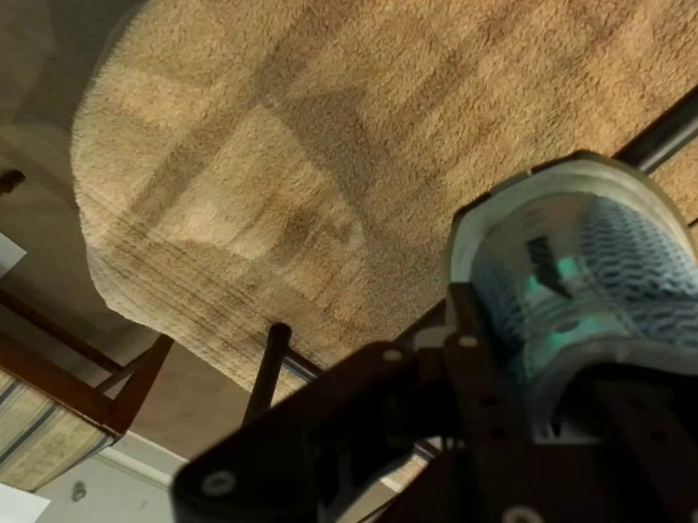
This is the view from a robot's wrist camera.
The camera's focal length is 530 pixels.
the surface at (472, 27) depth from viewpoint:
0.30 m.
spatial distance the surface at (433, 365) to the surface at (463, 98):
0.24 m.
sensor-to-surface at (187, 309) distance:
0.42 m.
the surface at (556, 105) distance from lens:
0.32 m.
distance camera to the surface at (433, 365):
0.12 m.
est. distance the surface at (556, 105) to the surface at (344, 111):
0.13 m.
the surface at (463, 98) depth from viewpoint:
0.33 m.
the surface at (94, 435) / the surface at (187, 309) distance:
0.70 m.
